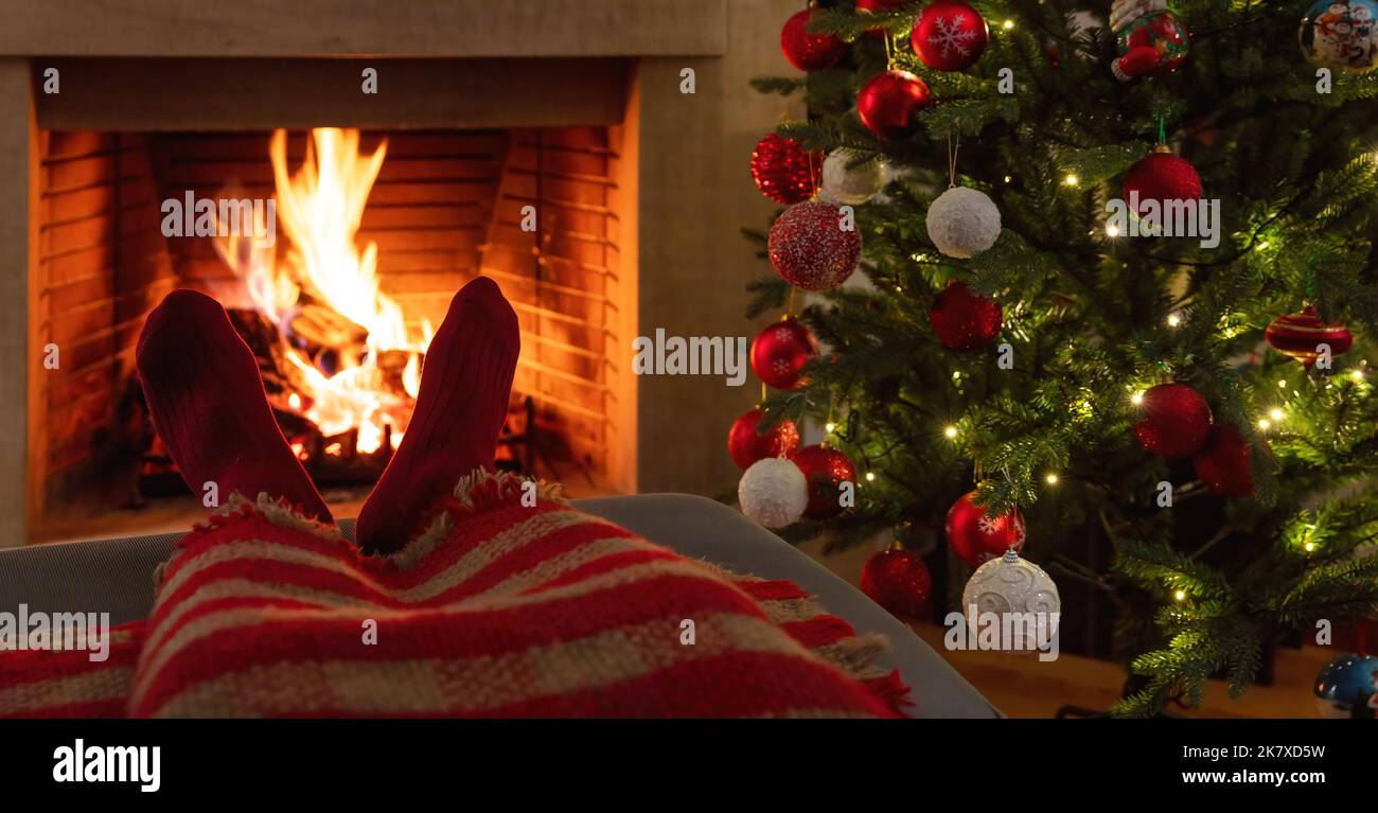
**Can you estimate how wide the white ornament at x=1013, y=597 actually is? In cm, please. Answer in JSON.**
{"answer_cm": 7.8}

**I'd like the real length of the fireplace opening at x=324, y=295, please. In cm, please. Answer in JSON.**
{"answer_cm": 72.0}

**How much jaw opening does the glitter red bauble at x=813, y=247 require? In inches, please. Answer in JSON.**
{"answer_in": 3.3}

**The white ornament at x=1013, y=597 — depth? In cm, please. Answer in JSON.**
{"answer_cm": 191.0}

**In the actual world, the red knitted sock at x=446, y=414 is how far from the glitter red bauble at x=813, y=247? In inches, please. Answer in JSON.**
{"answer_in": 18.5}

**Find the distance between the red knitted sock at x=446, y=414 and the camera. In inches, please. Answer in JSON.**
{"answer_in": 68.7}

